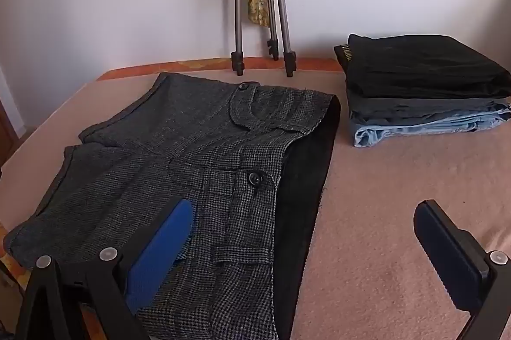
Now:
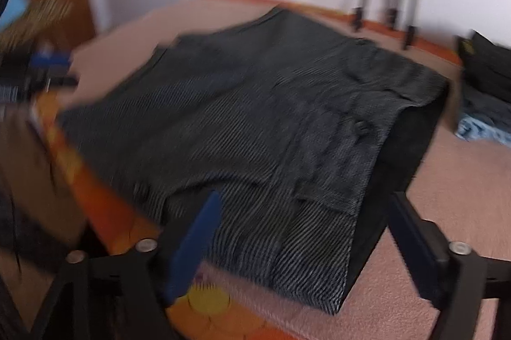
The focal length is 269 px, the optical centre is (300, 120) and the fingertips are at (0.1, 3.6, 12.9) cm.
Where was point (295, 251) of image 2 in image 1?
[223, 312]
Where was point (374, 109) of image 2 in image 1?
[262, 155]
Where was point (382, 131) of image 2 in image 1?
[274, 175]
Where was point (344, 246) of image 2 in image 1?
[267, 294]
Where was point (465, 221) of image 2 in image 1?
[386, 228]
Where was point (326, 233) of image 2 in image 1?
[248, 287]
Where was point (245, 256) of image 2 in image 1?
[185, 327]
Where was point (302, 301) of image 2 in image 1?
out of view
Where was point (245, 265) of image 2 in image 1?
[189, 335]
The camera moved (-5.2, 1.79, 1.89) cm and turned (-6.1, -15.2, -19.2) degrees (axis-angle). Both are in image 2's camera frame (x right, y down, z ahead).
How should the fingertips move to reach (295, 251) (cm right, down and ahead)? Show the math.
Same point in image 1: (223, 312)
Lens distortion: too large to triangulate
Depth by eye ≈ 17.6 cm
Right of the camera ≈ -0.4 cm
Down from the camera ≈ 9.4 cm
From the fingertips = (right, down, depth) - fingertips = (-0.4, 9.4, 17.6) - (0.1, 3.6, 12.9) = (-0.5, 5.8, 4.7) cm
Between the fingers? no
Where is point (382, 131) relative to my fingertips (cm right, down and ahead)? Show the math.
Same point in image 1: (274, 175)
Lens distortion: too large to triangulate
Depth by eye ≈ 27.6 cm
Right of the camera ≈ 8.7 cm
Down from the camera ≈ 1.2 cm
From the fingertips = (right, down, depth) - fingertips = (8.7, 1.2, 27.6) - (0.1, 3.6, 12.9) = (8.6, -2.4, 14.7) cm
Between the fingers? no
